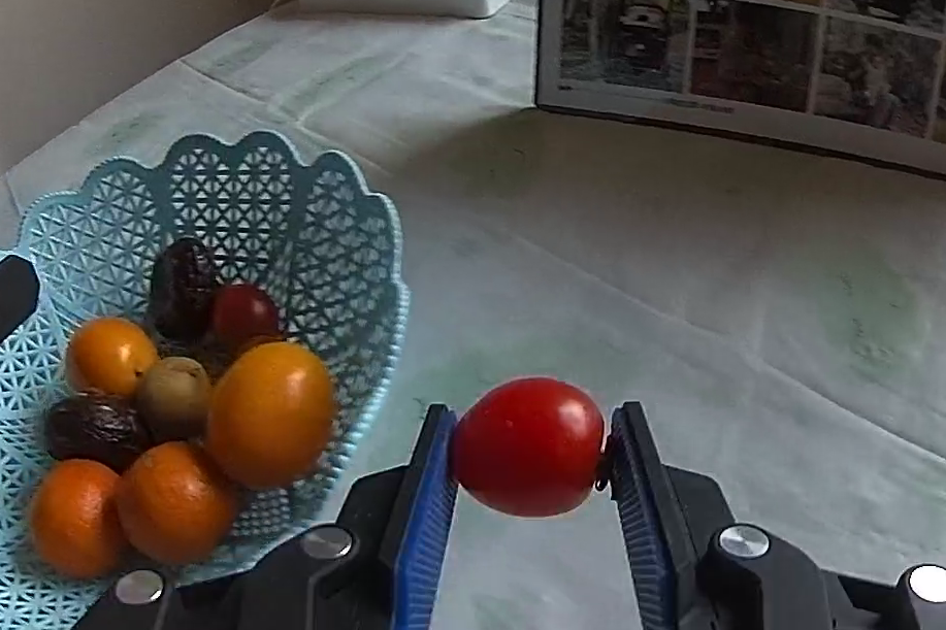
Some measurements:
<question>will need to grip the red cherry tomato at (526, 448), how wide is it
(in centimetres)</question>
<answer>2.7 cm</answer>
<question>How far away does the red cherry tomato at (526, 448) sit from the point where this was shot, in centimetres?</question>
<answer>10.8 cm</answer>
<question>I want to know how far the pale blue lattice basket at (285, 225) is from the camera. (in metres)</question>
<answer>0.239 m</answer>
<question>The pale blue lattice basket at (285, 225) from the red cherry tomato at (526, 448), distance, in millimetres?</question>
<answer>170 mm</answer>
